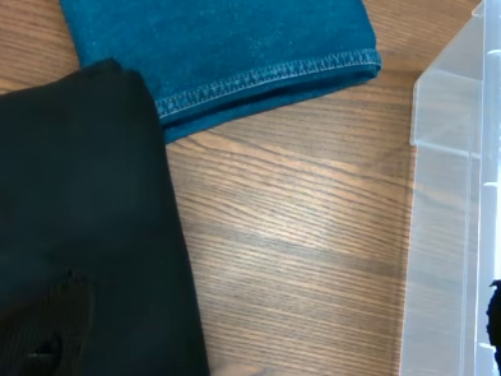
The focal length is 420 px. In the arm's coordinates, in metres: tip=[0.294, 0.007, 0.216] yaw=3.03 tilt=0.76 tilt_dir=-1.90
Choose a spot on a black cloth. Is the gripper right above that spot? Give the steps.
Black cloth: pixel (55, 204)
Going straight down, the gripper lands at: (223, 273)
Gap right in the image ≈ -0.105 m
Gap up in the image ≈ 0.039 m
Image right, in the arm's axes = (cos(yaw), sin(yaw)) = (cos(3.03), sin(3.03)) = (-0.994, 0.111)
Image up, in the arm's axes = (-sin(yaw), cos(yaw)) = (-0.111, -0.994)
Move = gap right × image right + gap up × image up = -0.105 × (-0.994, 0.111) + 0.039 × (-0.111, -0.994) = (0.100, -0.050) m
Goal = tip + move = (0.294, 0.007) + (0.100, -0.050) = (0.394, -0.043) m
Length of the move = √(0.100² + (-0.050)²) = 0.112 m
Lined up (within 0.02 m)? 0.112 ≥ 0.02, so no
